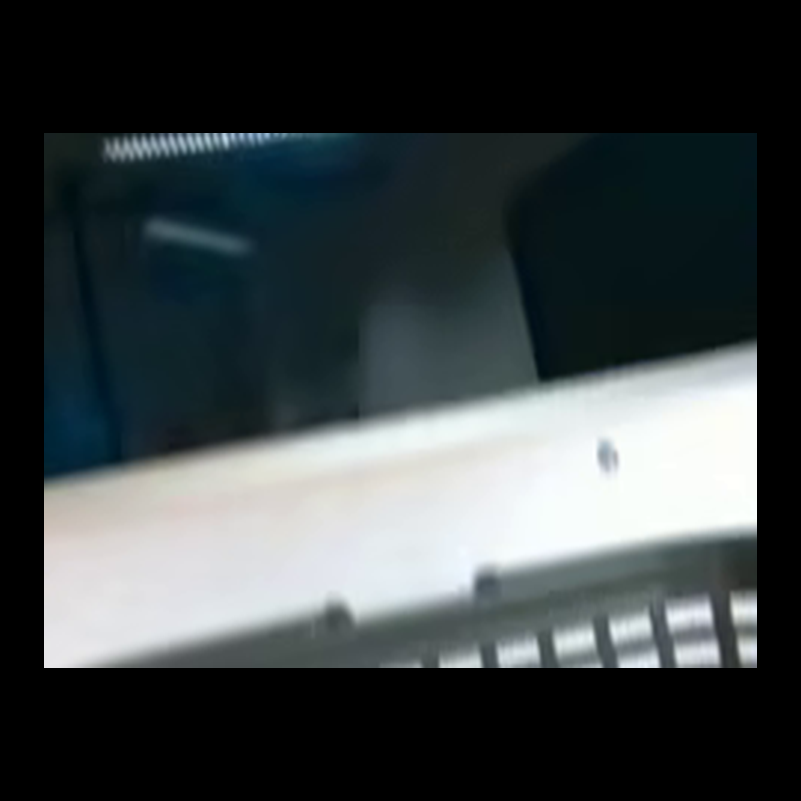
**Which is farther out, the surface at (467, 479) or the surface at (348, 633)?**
The surface at (467, 479)

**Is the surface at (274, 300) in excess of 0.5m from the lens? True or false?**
True

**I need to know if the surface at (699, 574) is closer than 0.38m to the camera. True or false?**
False

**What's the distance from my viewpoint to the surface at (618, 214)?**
0.847m

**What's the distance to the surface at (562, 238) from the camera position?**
0.822m

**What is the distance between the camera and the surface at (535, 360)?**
0.792m

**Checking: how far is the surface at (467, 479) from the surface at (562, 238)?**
0.218m

